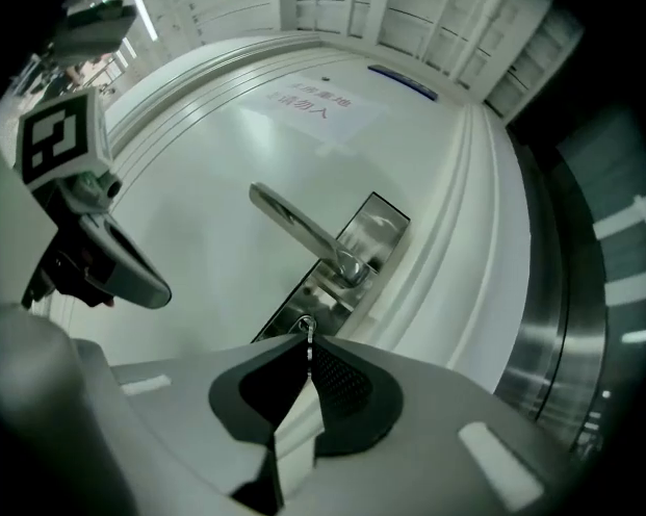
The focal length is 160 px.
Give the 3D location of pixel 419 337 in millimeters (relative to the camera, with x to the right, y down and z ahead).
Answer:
(103, 84, 141)

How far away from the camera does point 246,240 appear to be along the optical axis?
188 mm

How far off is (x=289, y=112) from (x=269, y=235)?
27.7 cm

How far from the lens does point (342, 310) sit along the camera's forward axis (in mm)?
167

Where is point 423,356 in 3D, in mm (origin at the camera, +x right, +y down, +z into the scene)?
(107, 103, 134)

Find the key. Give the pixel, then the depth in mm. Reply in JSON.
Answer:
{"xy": [310, 328], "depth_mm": 159}

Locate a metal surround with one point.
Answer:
(569, 306)

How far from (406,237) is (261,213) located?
19.9cm

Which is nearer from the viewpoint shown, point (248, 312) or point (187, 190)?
point (248, 312)

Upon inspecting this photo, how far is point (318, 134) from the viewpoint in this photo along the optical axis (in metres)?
0.24

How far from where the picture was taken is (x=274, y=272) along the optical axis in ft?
0.60

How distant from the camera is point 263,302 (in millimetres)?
174

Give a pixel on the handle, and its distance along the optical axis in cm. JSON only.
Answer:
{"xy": [292, 229], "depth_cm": 13.3}

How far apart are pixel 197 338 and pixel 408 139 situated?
1.636 feet

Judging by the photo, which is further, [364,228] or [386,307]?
[364,228]

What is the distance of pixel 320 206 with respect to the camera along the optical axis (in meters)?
0.21

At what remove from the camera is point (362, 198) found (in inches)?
8.51

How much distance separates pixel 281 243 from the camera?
19.2 centimetres

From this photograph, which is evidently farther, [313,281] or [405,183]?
[405,183]

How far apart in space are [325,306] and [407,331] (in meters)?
0.09
